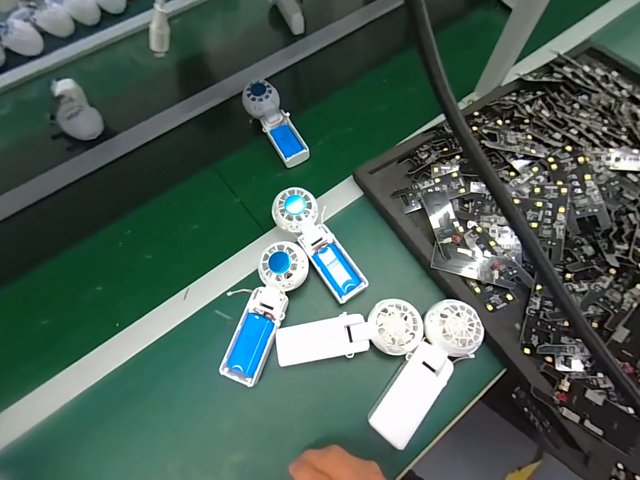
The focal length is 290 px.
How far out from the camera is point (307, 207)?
395 millimetres

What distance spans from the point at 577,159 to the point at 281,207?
15.24 inches

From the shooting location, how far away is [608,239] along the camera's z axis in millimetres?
350

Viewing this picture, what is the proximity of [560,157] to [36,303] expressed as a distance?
742 mm

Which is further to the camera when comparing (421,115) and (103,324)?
(421,115)

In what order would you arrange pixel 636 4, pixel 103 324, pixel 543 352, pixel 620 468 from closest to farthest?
pixel 543 352 → pixel 103 324 → pixel 620 468 → pixel 636 4

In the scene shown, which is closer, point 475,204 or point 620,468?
point 475,204

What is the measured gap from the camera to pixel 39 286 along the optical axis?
40.9 centimetres

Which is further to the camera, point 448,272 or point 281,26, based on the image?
point 281,26

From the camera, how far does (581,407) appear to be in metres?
0.31

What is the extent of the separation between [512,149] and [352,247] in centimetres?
26.0

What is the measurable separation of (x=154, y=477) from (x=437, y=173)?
20.78 inches

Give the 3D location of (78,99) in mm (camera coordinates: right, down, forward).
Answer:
(-463, -269, 554)

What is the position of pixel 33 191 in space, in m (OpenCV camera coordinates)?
(-0.513, -0.086, 0.517)

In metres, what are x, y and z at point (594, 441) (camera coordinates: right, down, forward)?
(0.290, 0.214, 0.306)

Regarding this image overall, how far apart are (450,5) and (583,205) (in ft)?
2.17

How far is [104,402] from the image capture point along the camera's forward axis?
35.4 centimetres

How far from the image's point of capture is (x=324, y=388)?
0.36 m

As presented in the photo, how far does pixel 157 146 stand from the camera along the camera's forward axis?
0.61 meters

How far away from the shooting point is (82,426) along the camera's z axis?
34.2cm

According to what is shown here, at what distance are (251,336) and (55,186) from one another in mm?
495

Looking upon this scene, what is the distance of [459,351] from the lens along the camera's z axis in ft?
1.06

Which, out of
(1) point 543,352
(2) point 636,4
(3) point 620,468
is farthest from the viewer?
(2) point 636,4
